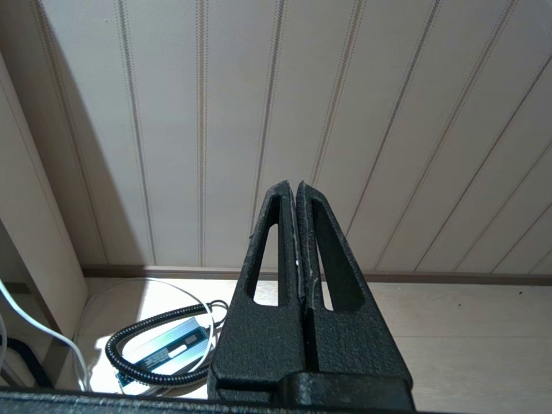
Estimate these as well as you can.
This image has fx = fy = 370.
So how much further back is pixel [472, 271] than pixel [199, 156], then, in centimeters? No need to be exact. Looks like 22 centimetres.
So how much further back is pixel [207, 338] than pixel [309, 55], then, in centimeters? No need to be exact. Looks like 23 centimetres.
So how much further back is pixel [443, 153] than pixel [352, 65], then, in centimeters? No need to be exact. Looks like 11 centimetres.
